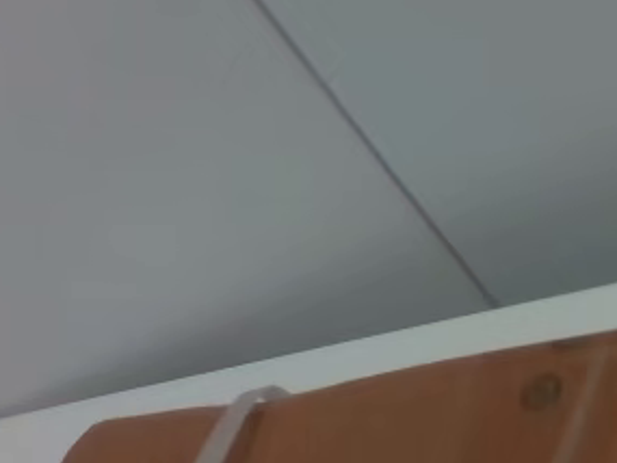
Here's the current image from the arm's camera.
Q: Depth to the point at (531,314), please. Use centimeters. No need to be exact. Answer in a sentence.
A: The distance from the camera to the point at (531,314) is 51 centimeters.
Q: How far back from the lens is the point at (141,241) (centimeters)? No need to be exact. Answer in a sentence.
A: The point at (141,241) appears at a camera distance of 76 centimeters.
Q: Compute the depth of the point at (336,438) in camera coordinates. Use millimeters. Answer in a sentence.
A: Seen from the camera, the point at (336,438) lies at a depth of 321 millimeters.
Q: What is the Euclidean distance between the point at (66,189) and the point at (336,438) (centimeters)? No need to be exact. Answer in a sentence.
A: The segment joining the point at (66,189) and the point at (336,438) has a length of 46 centimeters.
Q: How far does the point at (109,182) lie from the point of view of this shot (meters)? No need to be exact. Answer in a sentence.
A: The estimated depth of the point at (109,182) from the camera is 0.74 meters.
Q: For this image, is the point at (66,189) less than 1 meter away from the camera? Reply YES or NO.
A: YES
